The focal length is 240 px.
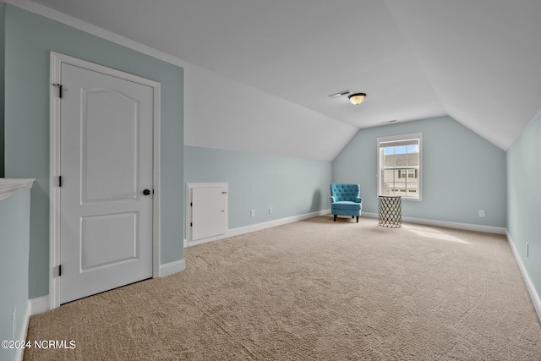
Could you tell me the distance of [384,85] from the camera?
140 inches

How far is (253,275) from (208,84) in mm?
2560

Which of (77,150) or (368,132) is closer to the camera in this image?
(77,150)

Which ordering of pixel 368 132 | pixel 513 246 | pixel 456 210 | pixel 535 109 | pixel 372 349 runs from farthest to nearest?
pixel 368 132 → pixel 456 210 → pixel 513 246 → pixel 535 109 → pixel 372 349

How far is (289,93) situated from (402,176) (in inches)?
148

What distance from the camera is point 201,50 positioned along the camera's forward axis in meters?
2.62

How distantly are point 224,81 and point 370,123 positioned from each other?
4096 mm

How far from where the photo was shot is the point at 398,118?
18.0 feet

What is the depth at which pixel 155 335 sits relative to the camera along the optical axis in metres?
1.65

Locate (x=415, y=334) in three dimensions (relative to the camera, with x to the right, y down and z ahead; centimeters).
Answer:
(101, 107, 165)

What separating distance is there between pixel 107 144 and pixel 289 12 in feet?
6.71

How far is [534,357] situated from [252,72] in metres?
3.55

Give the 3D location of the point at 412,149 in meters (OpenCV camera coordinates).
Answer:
(3.41, -0.75, 5.73)

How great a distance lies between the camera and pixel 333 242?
4.04 m

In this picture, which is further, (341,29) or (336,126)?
(336,126)

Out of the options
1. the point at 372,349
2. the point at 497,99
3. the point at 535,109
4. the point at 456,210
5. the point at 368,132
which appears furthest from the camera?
the point at 368,132

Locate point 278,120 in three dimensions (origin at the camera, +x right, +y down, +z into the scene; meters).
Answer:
(0.16, -1.17, 4.63)

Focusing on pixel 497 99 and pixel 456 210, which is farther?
pixel 456 210

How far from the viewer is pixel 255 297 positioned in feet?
7.16

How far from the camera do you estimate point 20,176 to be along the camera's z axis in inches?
72.9

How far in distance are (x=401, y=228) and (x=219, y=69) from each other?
4.66 m

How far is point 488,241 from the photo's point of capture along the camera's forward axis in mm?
4074

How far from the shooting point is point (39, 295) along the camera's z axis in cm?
193
